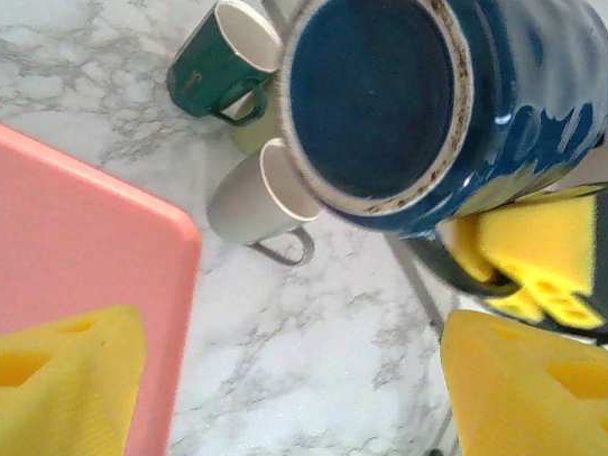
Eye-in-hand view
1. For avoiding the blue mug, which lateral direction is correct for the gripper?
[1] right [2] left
2
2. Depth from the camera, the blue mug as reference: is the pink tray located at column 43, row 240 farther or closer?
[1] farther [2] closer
1
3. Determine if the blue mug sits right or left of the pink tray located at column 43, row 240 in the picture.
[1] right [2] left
1
